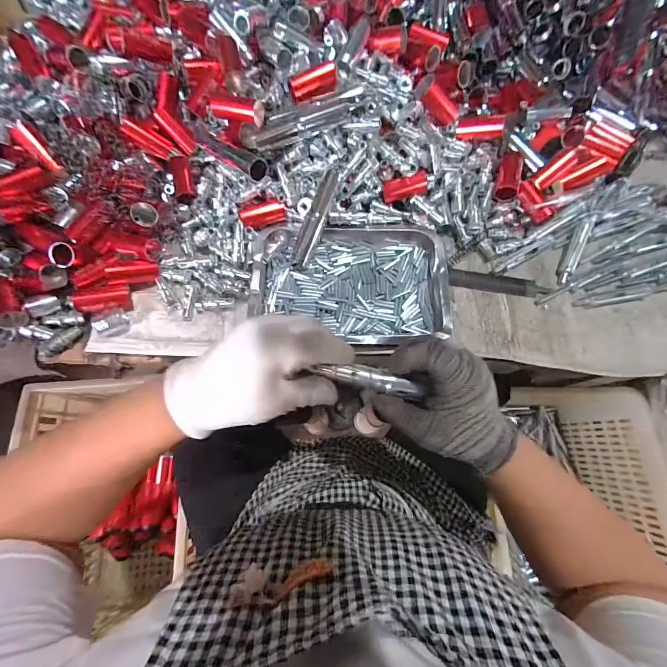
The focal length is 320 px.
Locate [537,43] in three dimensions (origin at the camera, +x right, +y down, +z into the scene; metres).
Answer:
(0.350, -0.498, 0.555)

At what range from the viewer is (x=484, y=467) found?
265 mm

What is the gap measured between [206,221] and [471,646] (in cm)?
50.9

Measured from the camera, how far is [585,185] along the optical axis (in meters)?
0.487

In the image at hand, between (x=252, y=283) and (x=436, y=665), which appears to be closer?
(x=436, y=665)

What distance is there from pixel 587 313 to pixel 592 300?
1.8 cm

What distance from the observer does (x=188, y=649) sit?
0.585 ft

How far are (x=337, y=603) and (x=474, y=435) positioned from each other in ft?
0.480

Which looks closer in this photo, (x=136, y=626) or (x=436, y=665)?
(x=436, y=665)

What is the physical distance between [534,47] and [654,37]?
0.172 metres

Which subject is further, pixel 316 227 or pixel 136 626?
pixel 316 227

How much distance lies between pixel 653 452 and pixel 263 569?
2.803 ft

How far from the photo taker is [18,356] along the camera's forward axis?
419 millimetres

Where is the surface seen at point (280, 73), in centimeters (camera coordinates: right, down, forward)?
(-7.4, -35.9, 44.6)

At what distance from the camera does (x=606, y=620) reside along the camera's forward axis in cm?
24.6

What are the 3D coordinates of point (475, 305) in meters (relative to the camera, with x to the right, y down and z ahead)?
(0.197, -0.039, 0.448)

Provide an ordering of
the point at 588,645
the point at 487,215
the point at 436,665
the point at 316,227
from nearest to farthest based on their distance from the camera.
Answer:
the point at 436,665
the point at 588,645
the point at 316,227
the point at 487,215

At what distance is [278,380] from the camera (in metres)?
0.232

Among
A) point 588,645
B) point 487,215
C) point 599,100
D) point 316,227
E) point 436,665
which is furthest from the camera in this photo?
point 599,100

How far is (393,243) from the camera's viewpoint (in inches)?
18.47

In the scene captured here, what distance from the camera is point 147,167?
45.1cm

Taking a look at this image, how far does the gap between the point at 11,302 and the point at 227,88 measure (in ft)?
1.279

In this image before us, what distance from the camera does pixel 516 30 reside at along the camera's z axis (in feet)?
1.794
